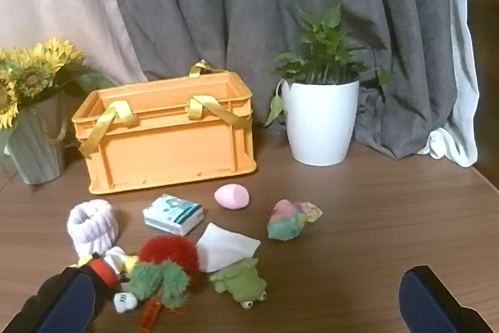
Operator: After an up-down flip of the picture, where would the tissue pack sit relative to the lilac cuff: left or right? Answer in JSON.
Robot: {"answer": "right"}
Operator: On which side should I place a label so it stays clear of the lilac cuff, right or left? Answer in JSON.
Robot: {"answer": "right"}
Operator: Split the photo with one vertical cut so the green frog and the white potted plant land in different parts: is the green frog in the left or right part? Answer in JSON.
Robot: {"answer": "left"}
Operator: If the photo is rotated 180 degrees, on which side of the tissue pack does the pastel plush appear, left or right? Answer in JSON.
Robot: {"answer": "left"}
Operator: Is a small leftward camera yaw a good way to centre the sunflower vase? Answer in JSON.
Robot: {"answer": "yes"}
